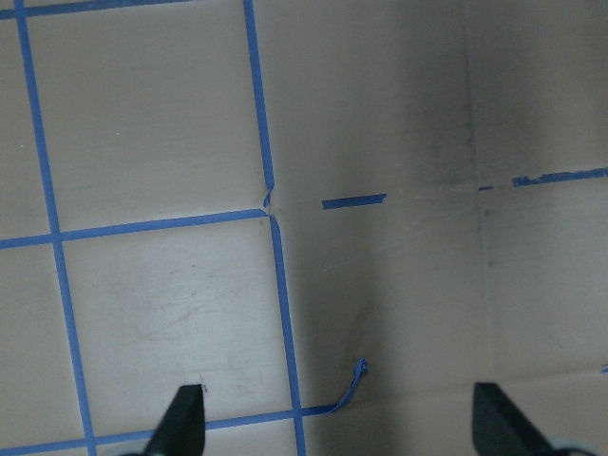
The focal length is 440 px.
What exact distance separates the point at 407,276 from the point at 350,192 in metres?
0.12

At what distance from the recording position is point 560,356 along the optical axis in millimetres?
536

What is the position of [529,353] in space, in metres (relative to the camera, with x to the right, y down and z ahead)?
(0.269, 0.154, 0.533)

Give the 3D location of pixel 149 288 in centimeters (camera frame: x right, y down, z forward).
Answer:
(-18.0, 6.9, 50.0)

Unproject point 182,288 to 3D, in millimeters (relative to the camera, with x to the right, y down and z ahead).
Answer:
(-143, 69, 502)

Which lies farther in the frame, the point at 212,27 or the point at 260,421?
the point at 260,421

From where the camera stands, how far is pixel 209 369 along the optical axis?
512 millimetres

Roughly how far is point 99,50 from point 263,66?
17.8cm

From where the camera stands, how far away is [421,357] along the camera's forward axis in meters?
0.53

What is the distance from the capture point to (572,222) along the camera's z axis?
0.52 metres

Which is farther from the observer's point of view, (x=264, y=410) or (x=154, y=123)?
(x=264, y=410)

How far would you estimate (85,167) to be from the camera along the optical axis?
1.589 feet

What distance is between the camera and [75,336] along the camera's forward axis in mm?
499

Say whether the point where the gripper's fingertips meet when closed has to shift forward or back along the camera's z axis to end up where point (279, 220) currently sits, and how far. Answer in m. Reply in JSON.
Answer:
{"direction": "forward", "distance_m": 0.342}

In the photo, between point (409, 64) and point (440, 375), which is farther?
point (440, 375)

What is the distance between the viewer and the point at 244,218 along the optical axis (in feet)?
1.64

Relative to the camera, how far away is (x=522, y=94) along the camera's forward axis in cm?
50.6

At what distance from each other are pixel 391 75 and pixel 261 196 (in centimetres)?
20.0

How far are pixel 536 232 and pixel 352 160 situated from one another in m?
0.23

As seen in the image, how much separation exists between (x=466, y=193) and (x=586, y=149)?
15.2 centimetres

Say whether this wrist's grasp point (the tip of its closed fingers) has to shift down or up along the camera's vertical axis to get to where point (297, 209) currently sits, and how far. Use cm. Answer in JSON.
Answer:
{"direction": "up", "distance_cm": 7.9}

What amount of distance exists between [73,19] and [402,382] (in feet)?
1.81

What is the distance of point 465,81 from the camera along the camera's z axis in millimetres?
501

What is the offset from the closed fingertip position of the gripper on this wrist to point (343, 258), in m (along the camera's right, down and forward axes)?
(0.029, -0.022, 0.350)

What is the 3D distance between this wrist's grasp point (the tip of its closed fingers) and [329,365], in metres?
0.37
